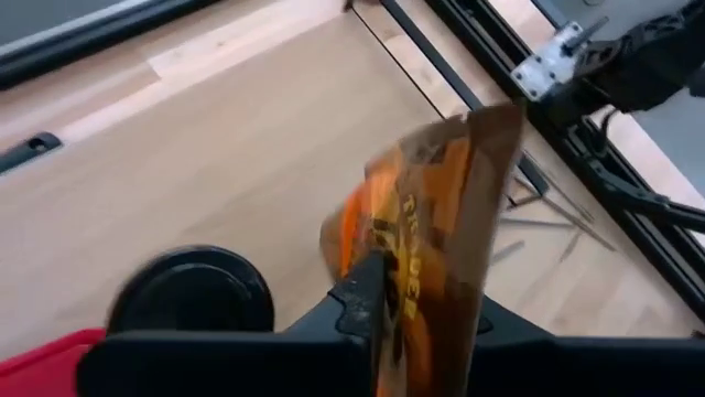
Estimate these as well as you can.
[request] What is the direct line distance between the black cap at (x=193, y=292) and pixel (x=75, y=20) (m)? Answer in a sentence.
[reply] The black cap at (x=193, y=292) and pixel (x=75, y=20) sit about 0.340 meters from each other.
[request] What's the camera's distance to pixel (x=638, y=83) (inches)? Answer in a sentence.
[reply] Relative to the camera, pixel (x=638, y=83) sits at a depth of 14.8 inches.
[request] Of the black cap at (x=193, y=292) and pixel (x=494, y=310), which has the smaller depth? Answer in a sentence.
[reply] Depth-wise, of the black cap at (x=193, y=292) and pixel (x=494, y=310), the nearer is pixel (x=494, y=310).
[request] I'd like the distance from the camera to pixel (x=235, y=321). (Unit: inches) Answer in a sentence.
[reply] The z-distance from the camera to pixel (x=235, y=321) is 7.5 inches.
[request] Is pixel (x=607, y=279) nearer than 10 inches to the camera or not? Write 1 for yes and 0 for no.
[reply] 0
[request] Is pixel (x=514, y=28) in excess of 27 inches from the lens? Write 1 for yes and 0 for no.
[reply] 0
